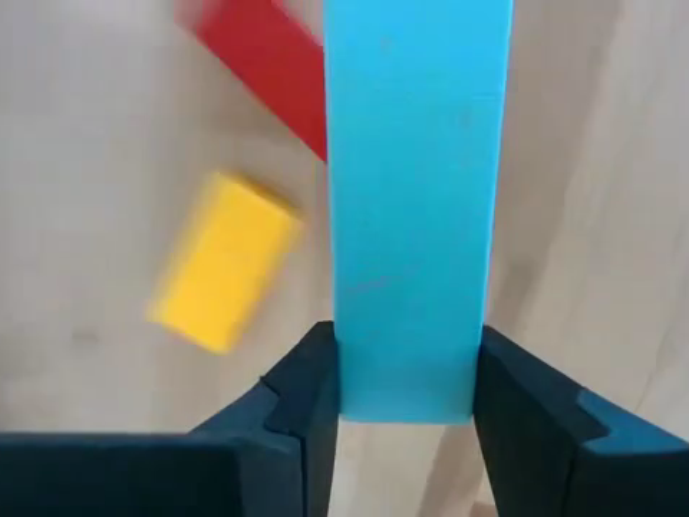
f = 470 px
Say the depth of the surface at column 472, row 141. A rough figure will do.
roughly 77 mm
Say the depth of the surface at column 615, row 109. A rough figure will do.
roughly 151 mm
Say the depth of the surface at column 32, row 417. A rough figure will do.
roughly 225 mm
